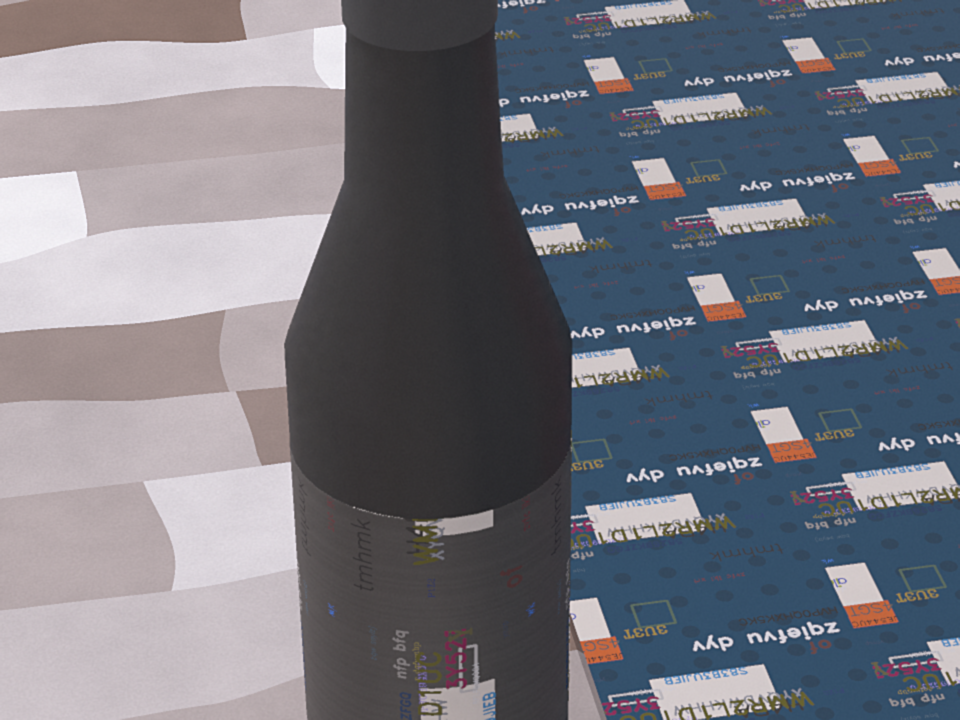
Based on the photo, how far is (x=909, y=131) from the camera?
2721 millimetres

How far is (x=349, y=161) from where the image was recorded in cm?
51.9

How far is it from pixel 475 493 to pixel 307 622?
63mm

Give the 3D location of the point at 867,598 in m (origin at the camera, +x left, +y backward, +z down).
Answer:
(-0.308, -2.104, 0.189)

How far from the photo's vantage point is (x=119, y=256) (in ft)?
2.75

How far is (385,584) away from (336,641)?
25 mm

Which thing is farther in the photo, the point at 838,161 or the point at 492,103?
the point at 838,161

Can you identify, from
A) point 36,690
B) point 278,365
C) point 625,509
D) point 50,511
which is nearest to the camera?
point 36,690

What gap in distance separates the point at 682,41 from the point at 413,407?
2.40m

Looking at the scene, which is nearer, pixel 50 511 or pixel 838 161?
pixel 50 511

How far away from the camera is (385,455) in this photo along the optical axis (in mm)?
531

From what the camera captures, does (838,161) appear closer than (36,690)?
No

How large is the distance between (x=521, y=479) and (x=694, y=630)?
1.55 m

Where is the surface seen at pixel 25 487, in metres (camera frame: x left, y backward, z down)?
(0.127, -0.740, 0.036)

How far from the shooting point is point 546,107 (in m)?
2.77

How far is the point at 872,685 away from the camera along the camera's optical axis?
2.02 meters

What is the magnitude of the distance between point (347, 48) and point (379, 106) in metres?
0.01

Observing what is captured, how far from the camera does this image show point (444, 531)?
1.774ft

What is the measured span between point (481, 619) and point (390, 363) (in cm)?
6.5

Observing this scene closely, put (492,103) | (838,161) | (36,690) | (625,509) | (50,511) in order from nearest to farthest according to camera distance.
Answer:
(492,103) < (36,690) < (50,511) < (625,509) < (838,161)

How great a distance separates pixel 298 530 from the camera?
56.6 centimetres

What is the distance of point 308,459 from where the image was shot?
54.7 cm

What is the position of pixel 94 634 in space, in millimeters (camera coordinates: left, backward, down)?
(100, -687, 71)
